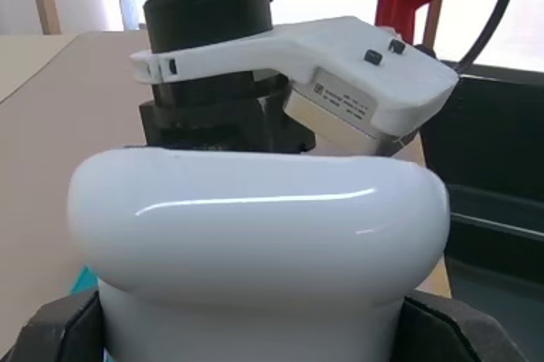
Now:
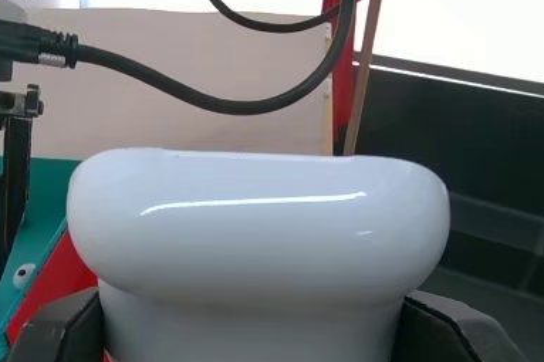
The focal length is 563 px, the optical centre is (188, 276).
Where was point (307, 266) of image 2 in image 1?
moved
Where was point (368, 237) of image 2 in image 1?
moved
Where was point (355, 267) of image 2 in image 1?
moved
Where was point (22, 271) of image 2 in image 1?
hidden
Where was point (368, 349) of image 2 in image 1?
on the gripper
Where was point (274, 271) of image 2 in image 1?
moved
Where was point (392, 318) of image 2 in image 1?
on the gripper
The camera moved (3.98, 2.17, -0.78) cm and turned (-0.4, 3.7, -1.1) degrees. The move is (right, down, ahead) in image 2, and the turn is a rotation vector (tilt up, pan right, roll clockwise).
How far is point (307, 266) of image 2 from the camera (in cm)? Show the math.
Match in image 1: it moved, so can't triangulate
Depth ≈ 7.3 cm
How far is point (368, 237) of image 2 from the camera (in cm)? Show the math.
Match in image 1: it moved, so can't triangulate
Depth ≈ 7.1 cm
